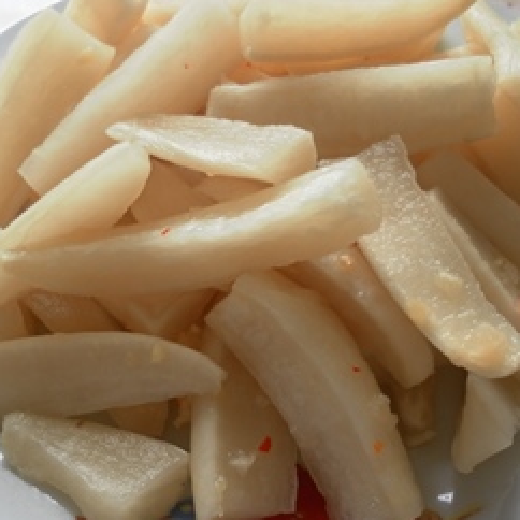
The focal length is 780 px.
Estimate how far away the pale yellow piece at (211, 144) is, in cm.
16.8
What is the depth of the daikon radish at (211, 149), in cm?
16.8
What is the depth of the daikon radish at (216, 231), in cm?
16.0
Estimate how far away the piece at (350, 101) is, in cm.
17.5
